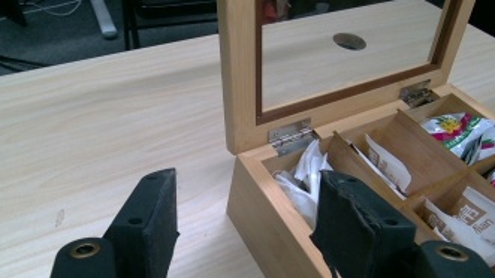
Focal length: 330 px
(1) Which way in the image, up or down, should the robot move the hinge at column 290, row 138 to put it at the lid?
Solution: up
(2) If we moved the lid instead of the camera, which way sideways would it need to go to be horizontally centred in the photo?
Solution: left
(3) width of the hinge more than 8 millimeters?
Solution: Yes
